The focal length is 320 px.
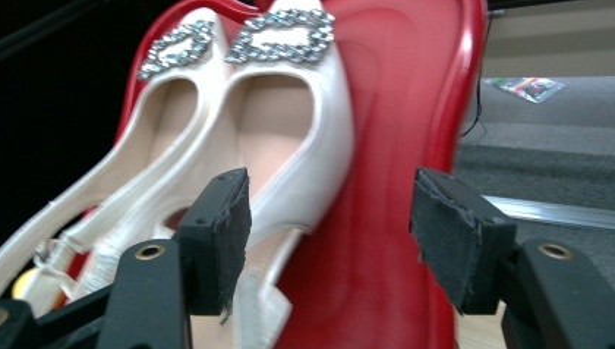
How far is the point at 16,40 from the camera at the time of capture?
2.090 feet

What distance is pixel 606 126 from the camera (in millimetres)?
1417

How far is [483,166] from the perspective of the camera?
1440 millimetres

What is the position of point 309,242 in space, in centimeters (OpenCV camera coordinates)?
(0.1, 3.9, 18.4)

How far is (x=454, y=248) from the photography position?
3.12 inches

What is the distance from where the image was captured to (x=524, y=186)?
4.322 ft

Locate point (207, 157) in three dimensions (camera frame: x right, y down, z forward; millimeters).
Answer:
(-55, -9, 175)

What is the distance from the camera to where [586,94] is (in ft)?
5.178

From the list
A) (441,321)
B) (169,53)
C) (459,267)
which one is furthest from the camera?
(169,53)

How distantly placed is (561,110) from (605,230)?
0.691 m

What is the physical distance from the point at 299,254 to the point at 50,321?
0.132 metres

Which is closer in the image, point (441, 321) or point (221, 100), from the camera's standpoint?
point (441, 321)

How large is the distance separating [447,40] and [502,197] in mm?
1356

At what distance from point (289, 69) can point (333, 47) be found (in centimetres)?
2.8

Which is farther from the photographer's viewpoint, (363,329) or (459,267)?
(363,329)

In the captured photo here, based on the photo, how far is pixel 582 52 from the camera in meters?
1.085

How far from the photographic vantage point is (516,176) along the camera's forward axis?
53.56 inches
